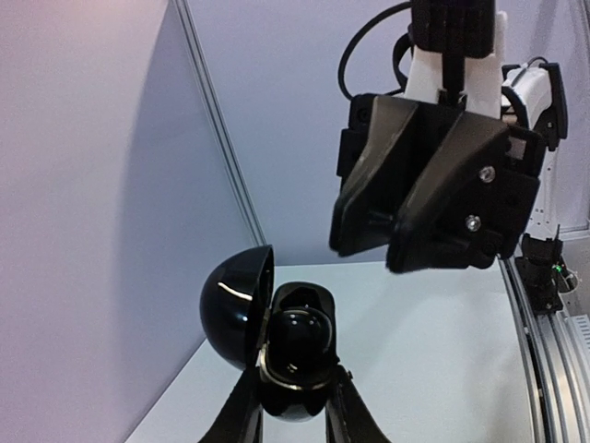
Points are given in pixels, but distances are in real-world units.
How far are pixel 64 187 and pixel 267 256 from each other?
1.773ft

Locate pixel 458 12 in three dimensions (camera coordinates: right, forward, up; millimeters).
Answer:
(66, 95, 81)

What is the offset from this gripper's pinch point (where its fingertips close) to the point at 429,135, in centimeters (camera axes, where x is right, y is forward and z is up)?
(5.9, 3.1, 8.8)

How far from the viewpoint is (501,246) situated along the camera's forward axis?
124mm

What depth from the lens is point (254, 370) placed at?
0.085 meters

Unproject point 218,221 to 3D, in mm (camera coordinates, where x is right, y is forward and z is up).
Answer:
(-208, 873, -13)

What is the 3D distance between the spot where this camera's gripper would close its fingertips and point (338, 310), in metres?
0.641

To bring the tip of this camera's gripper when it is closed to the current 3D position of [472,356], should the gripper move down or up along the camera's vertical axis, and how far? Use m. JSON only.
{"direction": "down", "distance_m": 0.196}

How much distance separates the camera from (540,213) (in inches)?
17.06

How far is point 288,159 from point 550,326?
765mm

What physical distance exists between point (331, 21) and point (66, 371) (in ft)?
3.037

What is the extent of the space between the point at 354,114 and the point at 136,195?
0.595 meters

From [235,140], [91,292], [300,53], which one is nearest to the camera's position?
[91,292]

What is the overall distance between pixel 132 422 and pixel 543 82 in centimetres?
92.2

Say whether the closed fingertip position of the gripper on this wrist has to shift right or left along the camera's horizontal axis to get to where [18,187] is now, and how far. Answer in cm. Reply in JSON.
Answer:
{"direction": "left", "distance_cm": 44.7}

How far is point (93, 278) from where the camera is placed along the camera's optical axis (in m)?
0.498

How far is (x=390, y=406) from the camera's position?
1.422ft

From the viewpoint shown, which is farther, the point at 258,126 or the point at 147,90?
the point at 258,126

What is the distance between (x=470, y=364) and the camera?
1.470 ft

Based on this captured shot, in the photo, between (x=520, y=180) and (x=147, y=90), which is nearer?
(x=520, y=180)

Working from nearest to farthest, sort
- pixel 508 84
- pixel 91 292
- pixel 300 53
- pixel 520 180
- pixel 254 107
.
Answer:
pixel 520 180 < pixel 508 84 < pixel 91 292 < pixel 300 53 < pixel 254 107

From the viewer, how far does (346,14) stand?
25.15 inches

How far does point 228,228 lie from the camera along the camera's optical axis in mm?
908

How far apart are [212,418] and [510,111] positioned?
2.136 feet

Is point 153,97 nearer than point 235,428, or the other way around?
point 235,428

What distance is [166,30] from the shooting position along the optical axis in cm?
71.1

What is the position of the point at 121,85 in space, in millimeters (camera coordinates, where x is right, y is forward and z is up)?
(-379, 584, 292)
